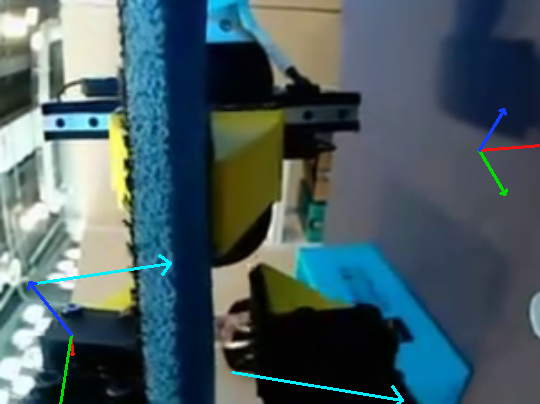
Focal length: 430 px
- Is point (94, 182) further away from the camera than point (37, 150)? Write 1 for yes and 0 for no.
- 0
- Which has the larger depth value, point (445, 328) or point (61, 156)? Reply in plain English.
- The farther one is point (61, 156).
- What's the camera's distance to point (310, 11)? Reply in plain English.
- Approximately 2.14m.
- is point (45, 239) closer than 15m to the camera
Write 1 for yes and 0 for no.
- 1
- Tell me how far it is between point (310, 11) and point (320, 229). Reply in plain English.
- 1.17m or so.
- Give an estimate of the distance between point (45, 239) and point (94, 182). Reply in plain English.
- approx 4.76m
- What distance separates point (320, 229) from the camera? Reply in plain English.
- Somewhere near 2.27m.
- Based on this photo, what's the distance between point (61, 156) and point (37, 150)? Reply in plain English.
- Best guess: 0.43m.
